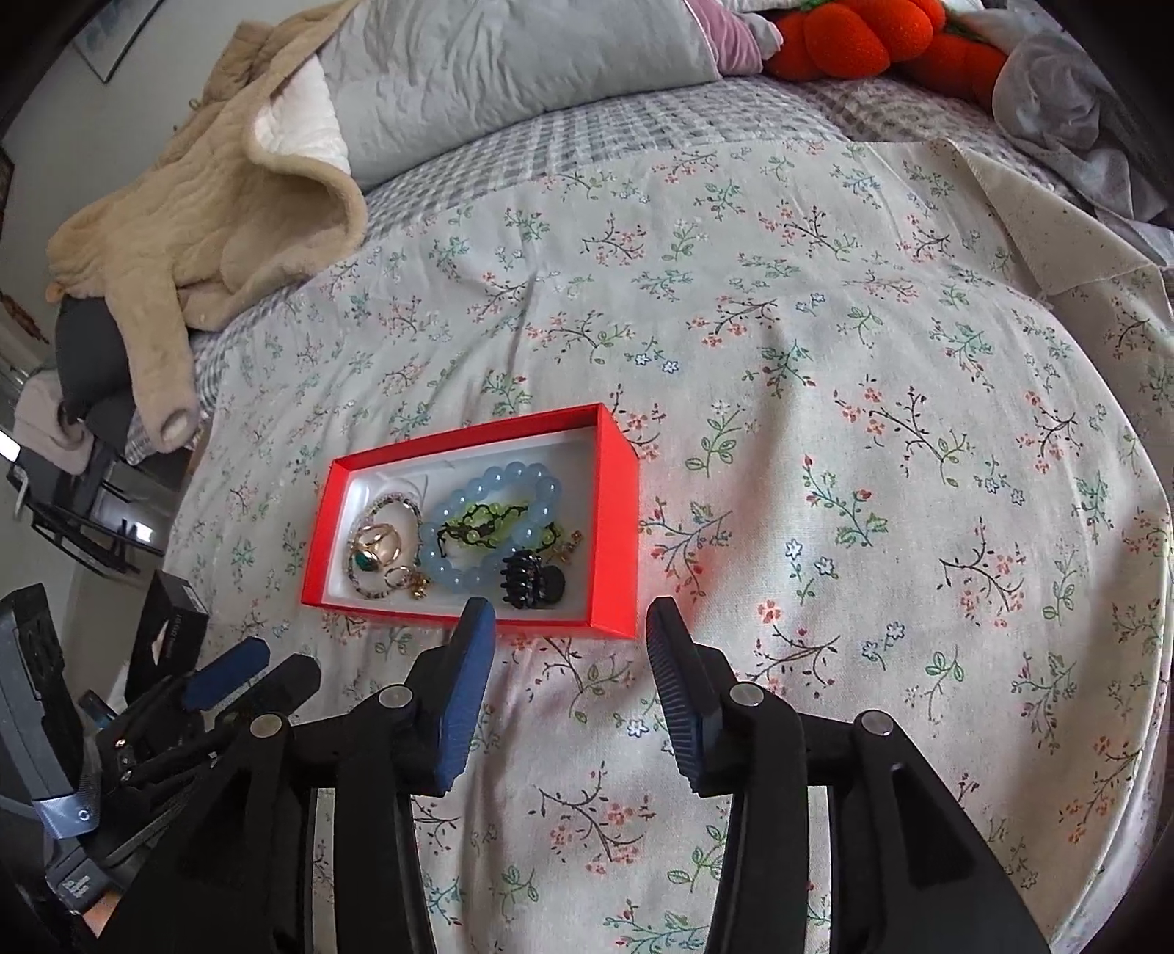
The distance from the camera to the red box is 0.178 meters.
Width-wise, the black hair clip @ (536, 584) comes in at 0.025 meters.
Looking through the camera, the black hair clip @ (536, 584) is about 0.180 meters away.
